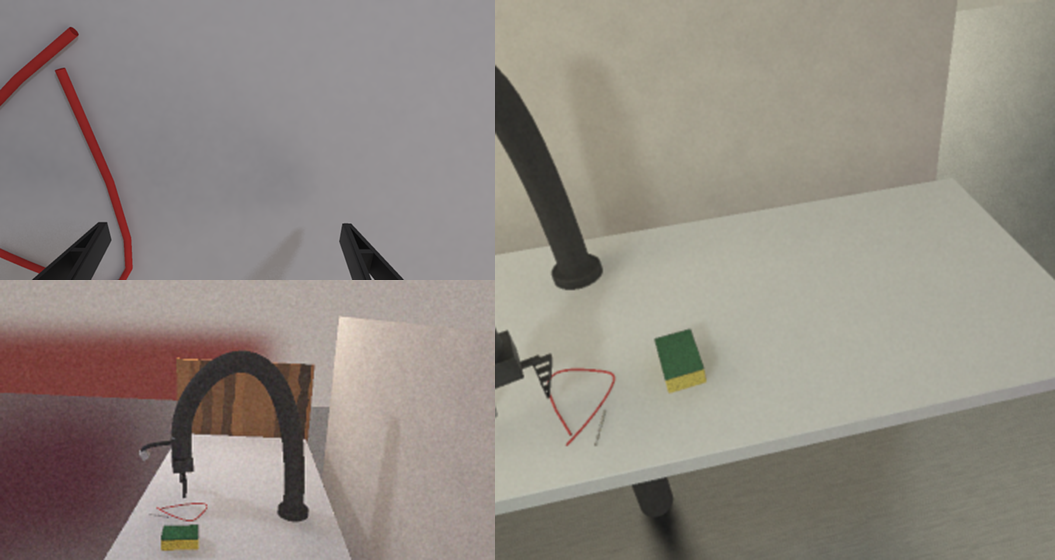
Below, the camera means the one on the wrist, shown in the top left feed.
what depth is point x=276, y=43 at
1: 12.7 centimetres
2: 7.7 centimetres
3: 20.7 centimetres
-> 1
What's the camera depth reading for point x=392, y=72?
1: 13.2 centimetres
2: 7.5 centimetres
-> 1
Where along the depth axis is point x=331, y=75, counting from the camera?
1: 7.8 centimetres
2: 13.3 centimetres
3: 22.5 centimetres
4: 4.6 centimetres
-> 2
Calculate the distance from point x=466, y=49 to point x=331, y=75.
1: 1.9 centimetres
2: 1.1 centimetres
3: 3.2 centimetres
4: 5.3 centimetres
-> 4
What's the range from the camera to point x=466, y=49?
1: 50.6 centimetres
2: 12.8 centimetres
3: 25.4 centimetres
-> 2
